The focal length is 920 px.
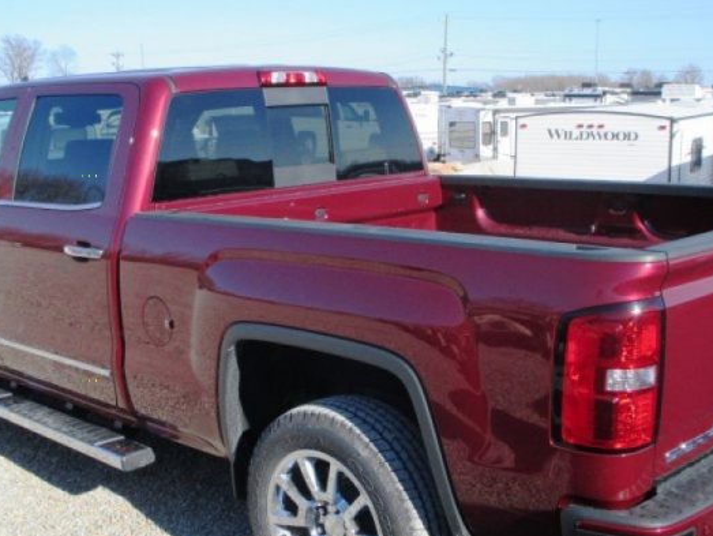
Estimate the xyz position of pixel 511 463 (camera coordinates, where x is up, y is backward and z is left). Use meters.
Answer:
(-0.55, -2.60, -0.44)

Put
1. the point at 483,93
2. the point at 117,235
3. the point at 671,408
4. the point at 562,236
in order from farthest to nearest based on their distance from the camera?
the point at 483,93
the point at 562,236
the point at 117,235
the point at 671,408

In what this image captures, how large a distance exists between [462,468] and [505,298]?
1.81 ft

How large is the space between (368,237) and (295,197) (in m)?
1.36

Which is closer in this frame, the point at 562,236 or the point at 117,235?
the point at 117,235

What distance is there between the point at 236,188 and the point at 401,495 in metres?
1.75

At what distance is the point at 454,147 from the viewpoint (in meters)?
33.3

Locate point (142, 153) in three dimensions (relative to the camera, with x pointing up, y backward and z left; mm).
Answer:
(462, -3768, 867)

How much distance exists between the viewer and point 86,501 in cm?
444

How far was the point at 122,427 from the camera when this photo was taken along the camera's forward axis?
4082mm

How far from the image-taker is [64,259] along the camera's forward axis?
156 inches

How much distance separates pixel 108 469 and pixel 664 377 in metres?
3.29

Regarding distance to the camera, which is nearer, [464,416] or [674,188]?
[464,416]

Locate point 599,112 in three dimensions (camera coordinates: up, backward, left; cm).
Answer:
(297, -1786, -464)

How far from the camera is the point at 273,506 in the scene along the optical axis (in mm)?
3312

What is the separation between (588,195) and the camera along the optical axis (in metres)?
4.56

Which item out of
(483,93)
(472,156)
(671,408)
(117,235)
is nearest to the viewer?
(671,408)

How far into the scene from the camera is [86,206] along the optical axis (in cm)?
392

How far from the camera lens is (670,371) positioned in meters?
2.48

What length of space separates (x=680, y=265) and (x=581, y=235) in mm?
2167

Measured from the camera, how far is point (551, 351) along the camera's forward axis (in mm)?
2458

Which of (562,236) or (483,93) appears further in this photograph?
(483,93)

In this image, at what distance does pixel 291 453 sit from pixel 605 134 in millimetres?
15671
